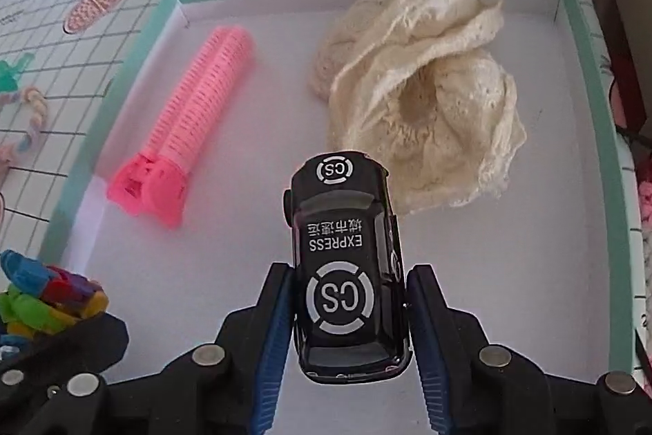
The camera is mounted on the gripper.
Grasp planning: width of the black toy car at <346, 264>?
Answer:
26 mm wide.
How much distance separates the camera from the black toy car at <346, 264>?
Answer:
Around 96 mm.
